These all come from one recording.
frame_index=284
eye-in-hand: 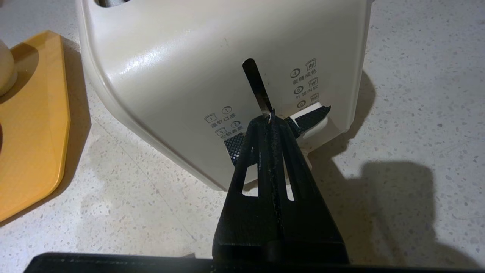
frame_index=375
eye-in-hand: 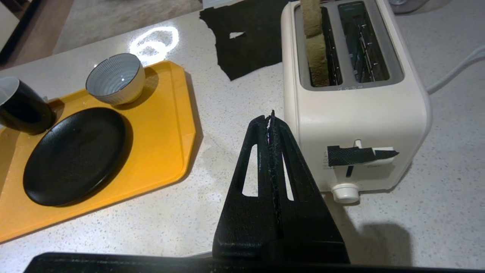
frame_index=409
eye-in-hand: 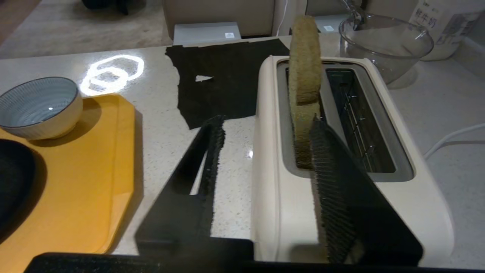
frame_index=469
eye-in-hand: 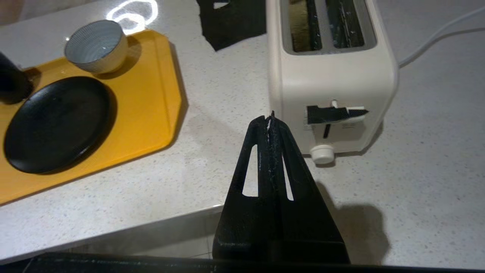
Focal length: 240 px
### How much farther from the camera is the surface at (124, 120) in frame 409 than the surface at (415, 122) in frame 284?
17.8cm

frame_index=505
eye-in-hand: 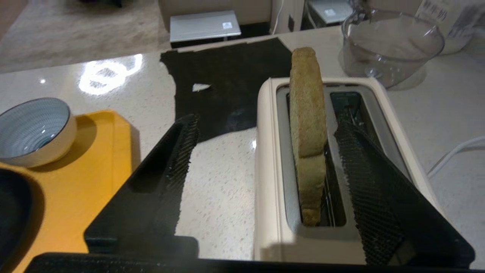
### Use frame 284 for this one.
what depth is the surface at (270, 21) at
8.9cm

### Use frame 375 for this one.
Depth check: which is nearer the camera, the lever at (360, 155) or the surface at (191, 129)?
The lever at (360, 155)

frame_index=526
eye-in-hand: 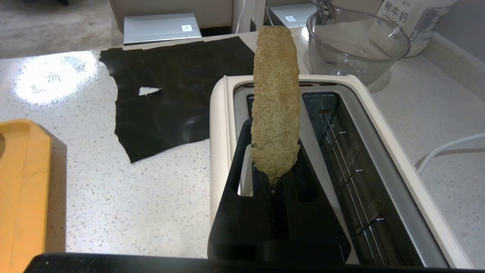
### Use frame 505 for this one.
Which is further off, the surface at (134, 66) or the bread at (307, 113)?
The surface at (134, 66)

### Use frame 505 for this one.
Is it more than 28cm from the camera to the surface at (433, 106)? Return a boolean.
True

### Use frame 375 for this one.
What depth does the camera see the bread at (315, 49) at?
23.6cm

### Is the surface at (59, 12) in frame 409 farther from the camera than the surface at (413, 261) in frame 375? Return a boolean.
True

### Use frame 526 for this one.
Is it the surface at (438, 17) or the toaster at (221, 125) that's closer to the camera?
The toaster at (221, 125)

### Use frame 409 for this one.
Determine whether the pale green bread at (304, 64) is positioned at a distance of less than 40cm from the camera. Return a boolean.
True

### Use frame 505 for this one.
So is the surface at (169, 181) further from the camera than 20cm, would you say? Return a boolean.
False

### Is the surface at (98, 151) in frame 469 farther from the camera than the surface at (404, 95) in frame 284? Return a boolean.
True

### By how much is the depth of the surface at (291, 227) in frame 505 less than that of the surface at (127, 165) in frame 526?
16.4cm

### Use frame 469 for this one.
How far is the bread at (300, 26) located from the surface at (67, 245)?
44.7cm

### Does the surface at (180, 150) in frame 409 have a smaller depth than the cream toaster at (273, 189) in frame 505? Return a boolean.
False

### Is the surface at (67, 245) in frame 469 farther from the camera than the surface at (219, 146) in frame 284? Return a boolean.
True

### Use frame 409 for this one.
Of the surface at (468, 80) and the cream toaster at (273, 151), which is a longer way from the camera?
The surface at (468, 80)

